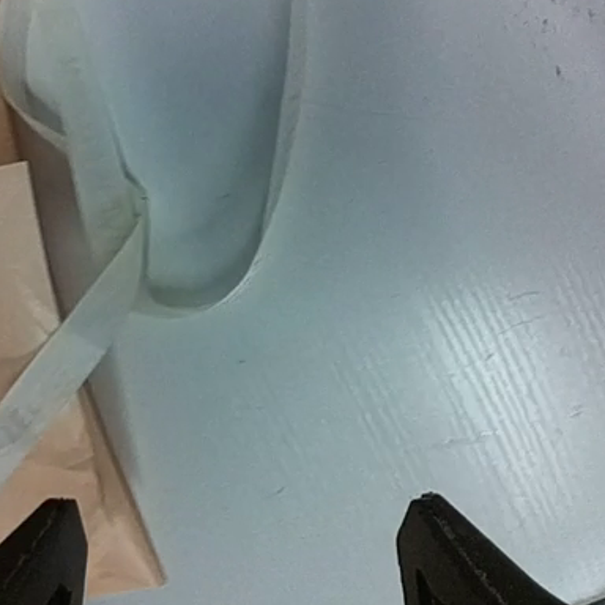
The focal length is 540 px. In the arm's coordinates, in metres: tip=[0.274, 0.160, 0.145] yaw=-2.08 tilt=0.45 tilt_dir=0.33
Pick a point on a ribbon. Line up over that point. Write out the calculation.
Ribbon: pixel (87, 333)
Going straight down, the gripper lands at: (359, 317)
Offset right in the picture ≈ -0.114 m
Offset up in the picture ≈ -0.007 m
Picture right, in the arm's axes = (cos(yaw), sin(yaw)) = (cos(-2.08), sin(-2.08)) = (-0.487, -0.873)
Picture up, in the arm's axes = (-sin(yaw), cos(yaw)) = (0.873, -0.487)
Move = offset right * picture right + offset up * picture up = -0.114 * (-0.487, -0.873) + (-0.007) * (0.873, -0.487) = (0.049, 0.103) m
Goal = tip + move = (0.274, 0.160) + (0.049, 0.103) = (0.323, 0.263) m
Length of the move = sqrt(0.049^2 + 0.103^2) = 0.114 m
Lined up before the move (within 0.02 m)? 0.114 >= 0.02, so no
